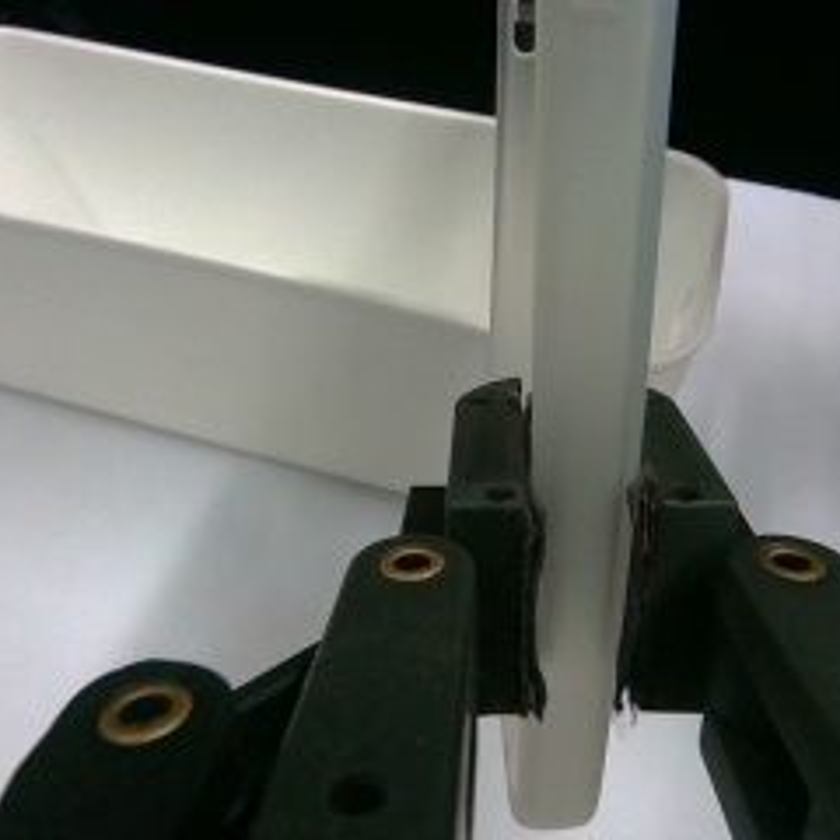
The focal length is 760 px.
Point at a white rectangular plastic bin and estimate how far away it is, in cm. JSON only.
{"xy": [190, 257], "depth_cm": 19.8}
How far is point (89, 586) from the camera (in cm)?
23.8
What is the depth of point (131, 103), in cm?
27.8
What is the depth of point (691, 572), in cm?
7.4
